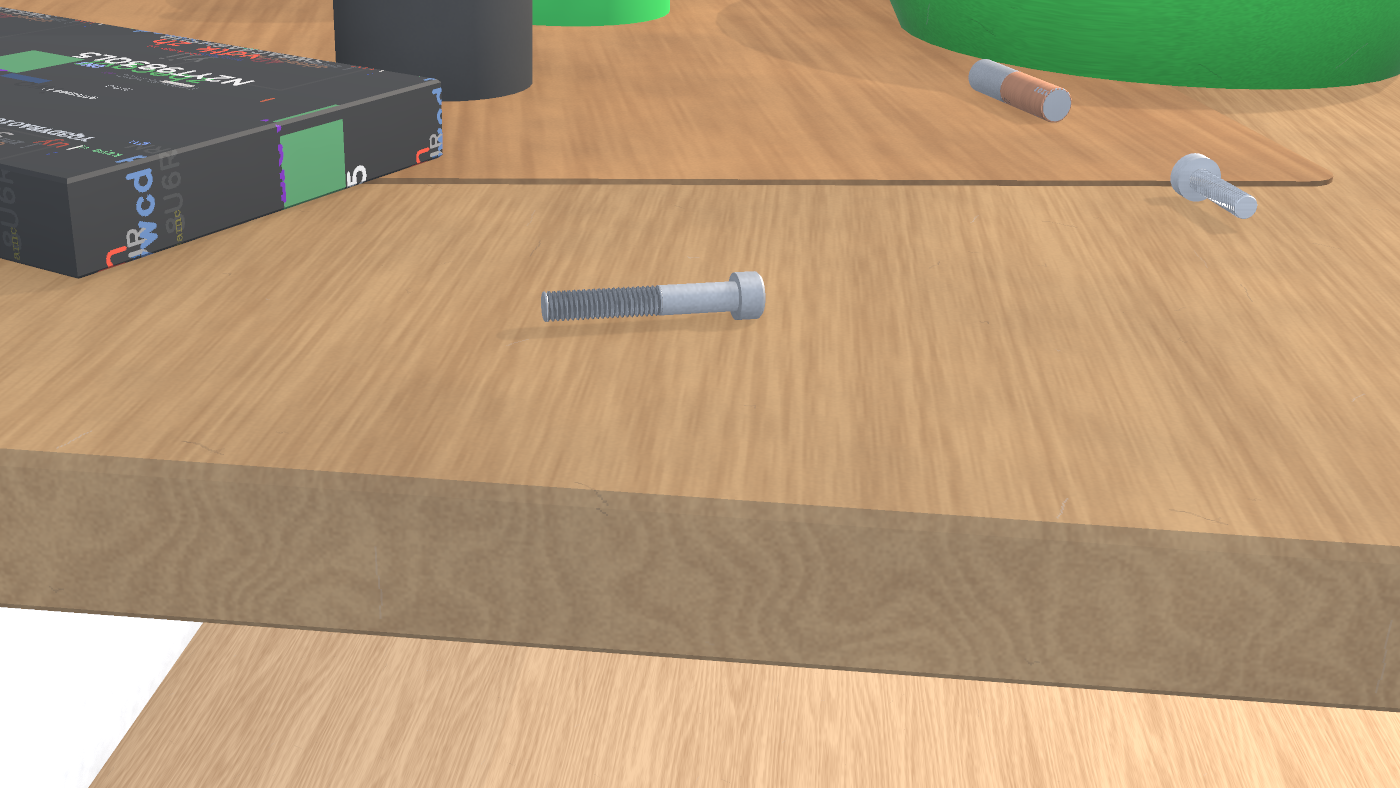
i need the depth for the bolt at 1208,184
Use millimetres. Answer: 391
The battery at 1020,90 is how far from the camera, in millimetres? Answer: 479
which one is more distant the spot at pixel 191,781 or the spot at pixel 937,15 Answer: spot at pixel 191,781
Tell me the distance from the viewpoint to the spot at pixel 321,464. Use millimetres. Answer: 242
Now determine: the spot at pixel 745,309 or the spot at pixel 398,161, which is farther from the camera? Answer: spot at pixel 398,161
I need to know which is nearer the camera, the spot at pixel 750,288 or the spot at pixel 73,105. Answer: spot at pixel 750,288
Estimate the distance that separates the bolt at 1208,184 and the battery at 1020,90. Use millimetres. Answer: 101
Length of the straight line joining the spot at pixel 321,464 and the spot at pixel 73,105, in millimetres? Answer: 160
